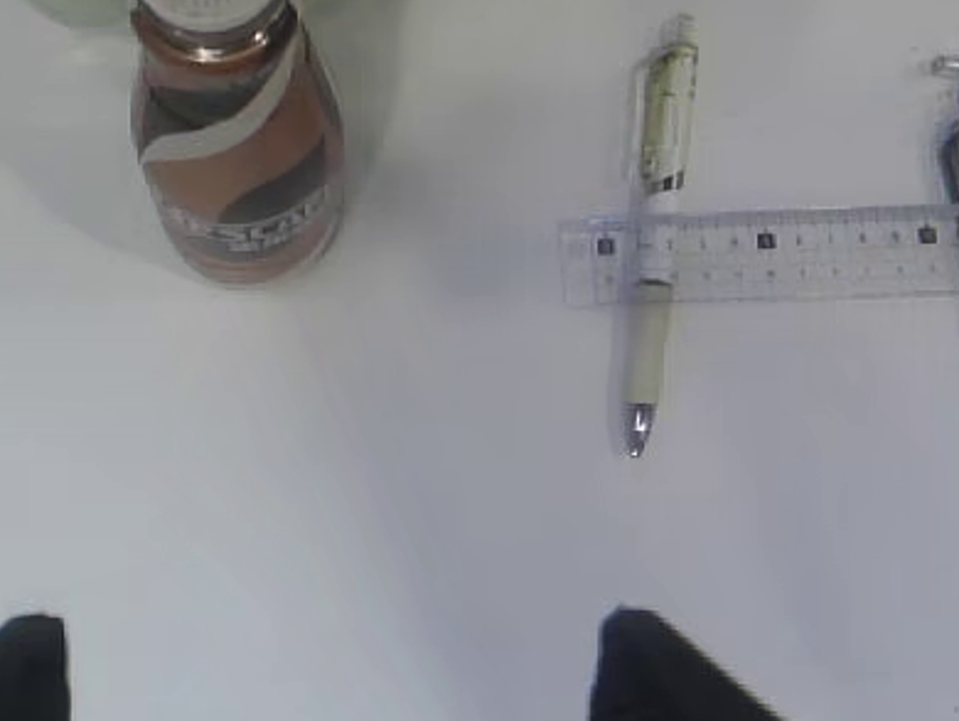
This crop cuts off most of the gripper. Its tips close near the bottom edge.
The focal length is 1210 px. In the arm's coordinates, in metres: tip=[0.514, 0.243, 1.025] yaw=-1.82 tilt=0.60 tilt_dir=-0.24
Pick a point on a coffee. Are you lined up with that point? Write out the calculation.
Coffee: at (227, 77)
Where the gripper would land if it went straight down: (323, 675)
Error right in the image ≈ -0.021 m
Error up in the image ≈ 0.127 m
Image right, in the arm's axes = (cos(yaw), sin(yaw)) = (cos(-1.82), sin(-1.82)) = (-0.247, -0.969)
Image up, in the arm's axes = (-sin(yaw), cos(yaw)) = (0.969, -0.247)
Move = error right × image right + error up × image up = -0.021 × (-0.247, -0.969) + 0.127 × (0.969, -0.247) = (0.128, -0.011) m
Target = tip + move = (0.514, 0.243) + (0.128, -0.011) = (0.642, 0.232) m
Length of the move = √(0.128² + (-0.011)²) = 0.128 m
Lined up (within 0.02 m)? 0.128 ≥ 0.02, so no
